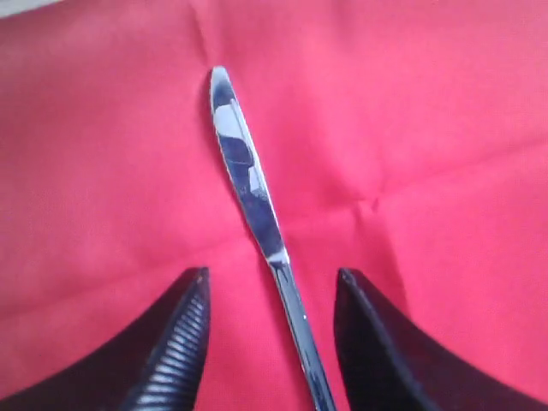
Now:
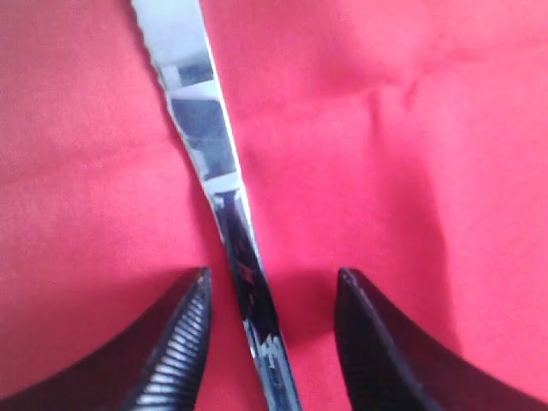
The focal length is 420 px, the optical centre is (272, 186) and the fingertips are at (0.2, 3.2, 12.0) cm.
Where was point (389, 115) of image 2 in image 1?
[364, 217]
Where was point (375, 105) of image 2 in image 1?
[357, 214]
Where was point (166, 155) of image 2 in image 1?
[245, 245]
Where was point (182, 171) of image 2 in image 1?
[254, 254]
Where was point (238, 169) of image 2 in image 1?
[285, 249]
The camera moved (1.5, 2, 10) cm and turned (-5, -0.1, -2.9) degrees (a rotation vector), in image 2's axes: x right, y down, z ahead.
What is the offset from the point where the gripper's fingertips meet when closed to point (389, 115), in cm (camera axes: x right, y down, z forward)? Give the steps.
Same point in image 1: (364, 217)
Lens distortion: small
Without the rotation = (364, 217) rotated by (5, 0.1, 2.9) degrees = (364, 185)
Parallax in y = 185 - 115 = 70 px
Pixels from centre = 185 - 186 = -1 px
Depth = (focal length · move down - pixels from centre · move ahead) / parallax = (420 · 2 - (-1) · 10) / 70 = (840 - (-10)) / 70 = 850 / 70 = 12.1 cm
Right of the camera = (x - centre x) · depth / focal length = (389 - 272) · 12.1 / 420 = 3.4 cm
Down from the camera = (y - centre y) · depth / focal length = (115 - 186) · 12.1 / 420 = -2.0 cm
Offset = (right, down, depth) - fingertips = (3.4, -2.0, 12.1) - (0.2, 3.2, 12.0) = (3.2, -5.2, 0.1) cm
Would closing now pinch that exact spot? no
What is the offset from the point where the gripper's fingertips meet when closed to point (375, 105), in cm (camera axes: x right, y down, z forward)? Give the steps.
Same point in image 1: (357, 214)
Lens distortion: small
Without the rotation = (357, 214) rotated by (5, 0.1, 2.9) degrees = (357, 182)
Parallax in y = 182 - 105 = 77 px
Pixels from centre = 182 - 186 = -4 px
Depth = (focal length · move down - pixels from centre · move ahead) / parallax = (420 · 2 - (-4) · 10) / 77 = (840 - (-40)) / 77 = 880 / 77 = 11.4 cm
Right of the camera = (x - centre x) · depth / focal length = (375 - 272) · 11.4 / 420 = 2.8 cm
Down from the camera = (y - centre y) · depth / focal length = (105 - 186) · 11.4 / 420 = -2.2 cm
Offset = (right, down, depth) - fingertips = (2.8, -2.2, 11.4) - (0.2, 3.2, 12.0) = (2.6, -5.4, -0.6) cm
Would closing now pinch that exact spot? no
